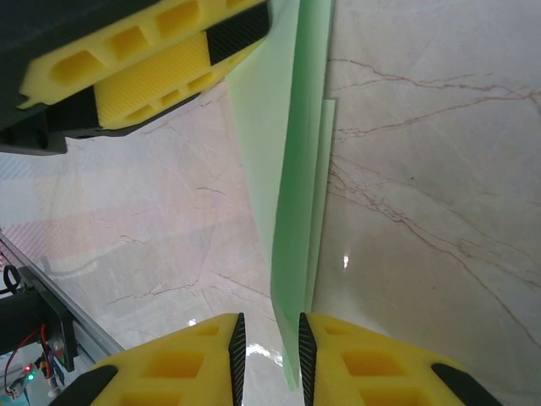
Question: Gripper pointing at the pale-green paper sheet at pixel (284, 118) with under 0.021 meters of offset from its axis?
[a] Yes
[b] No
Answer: b

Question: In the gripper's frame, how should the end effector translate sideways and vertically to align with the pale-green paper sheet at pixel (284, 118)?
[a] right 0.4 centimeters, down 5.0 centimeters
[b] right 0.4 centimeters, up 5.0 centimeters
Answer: b

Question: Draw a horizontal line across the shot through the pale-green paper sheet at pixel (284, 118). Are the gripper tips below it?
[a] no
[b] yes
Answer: b

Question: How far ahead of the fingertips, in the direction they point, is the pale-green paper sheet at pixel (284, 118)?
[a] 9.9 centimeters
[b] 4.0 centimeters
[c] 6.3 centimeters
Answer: b

